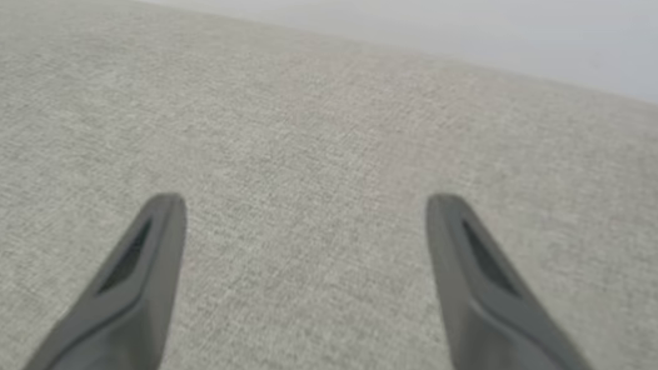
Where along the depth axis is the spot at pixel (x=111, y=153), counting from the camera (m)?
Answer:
approx. 0.230 m
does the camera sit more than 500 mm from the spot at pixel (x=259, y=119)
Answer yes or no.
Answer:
no
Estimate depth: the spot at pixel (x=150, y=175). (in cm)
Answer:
approx. 21.9 cm
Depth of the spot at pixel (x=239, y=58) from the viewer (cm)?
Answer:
approx. 31.8 cm
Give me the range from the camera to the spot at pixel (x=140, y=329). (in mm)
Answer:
approx. 81 mm
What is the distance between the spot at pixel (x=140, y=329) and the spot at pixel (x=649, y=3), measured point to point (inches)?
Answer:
approx. 18.5 in
